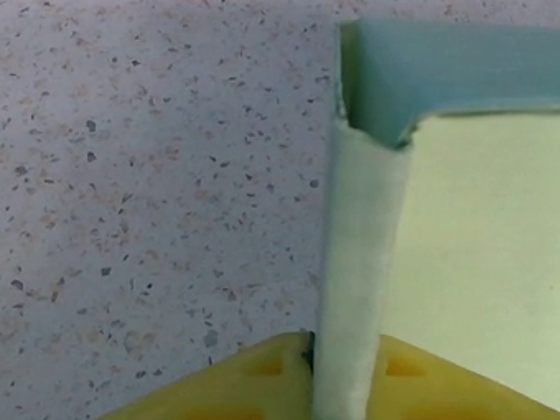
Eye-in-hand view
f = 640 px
> Tell me if the surface at (269, 71) is beyond 10 cm from the camera. Yes or no?
Yes
> The raised side wall near (359, 236) further away than the surface at (539, 213)? Yes or no?
No
> whats closer to the camera the surface at (287, 86) or the surface at (420, 404)
Tell me briefly.
the surface at (420, 404)
> what depth is the surface at (91, 99) at
Answer in a sentence.
It's about 22.9 cm away.
> Is it the surface at (126, 323) or the surface at (302, 386) that's closer to the camera? Answer in a sentence.
It looks like the surface at (302, 386) is nearer.
